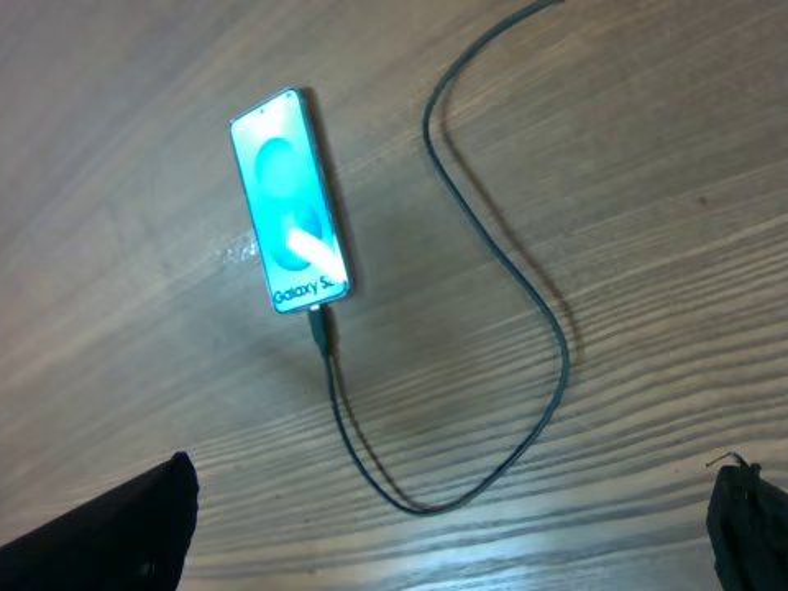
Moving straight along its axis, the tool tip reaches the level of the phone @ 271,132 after 310 millimeters.
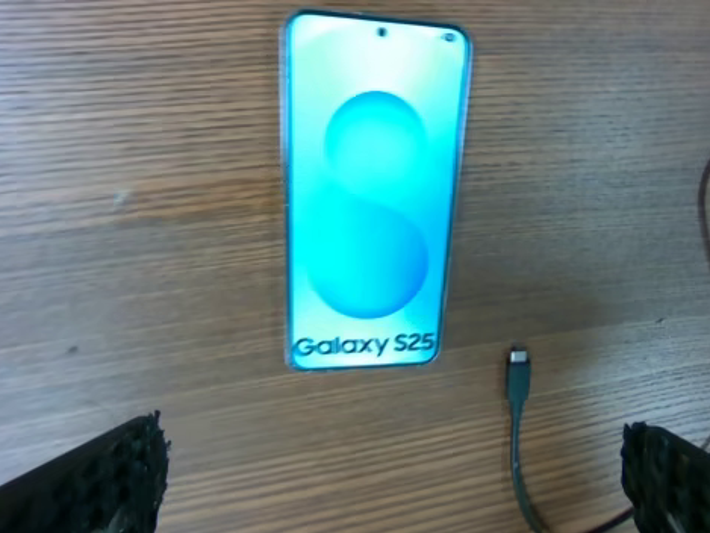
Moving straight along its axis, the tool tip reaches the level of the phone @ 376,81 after 127 millimeters.
